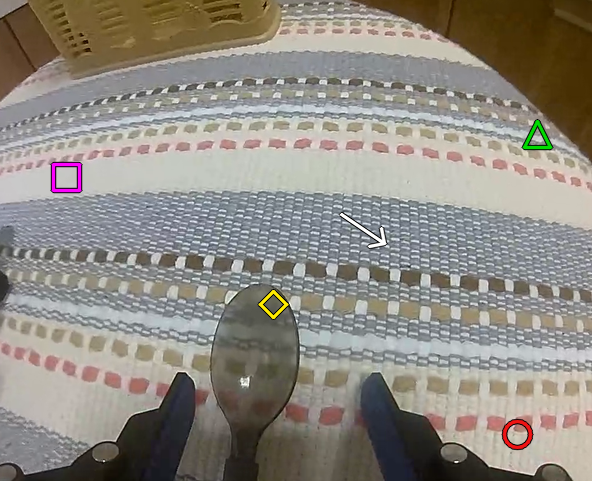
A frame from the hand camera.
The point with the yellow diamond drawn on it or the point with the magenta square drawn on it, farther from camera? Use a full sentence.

In this photo, of the point with the yellow diamond drawn on it and the point with the magenta square drawn on it, the more distant one is the point with the magenta square drawn on it.

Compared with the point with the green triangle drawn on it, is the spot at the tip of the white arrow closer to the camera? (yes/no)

Yes

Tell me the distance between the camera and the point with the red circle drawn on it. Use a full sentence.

From where the picture was taken, the point with the red circle drawn on it is about 10.6 cm away.

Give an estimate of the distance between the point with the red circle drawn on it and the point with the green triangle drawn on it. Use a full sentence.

The point with the green triangle drawn on it lies at a distance from the point with the red circle drawn on it of about 16.8 cm.

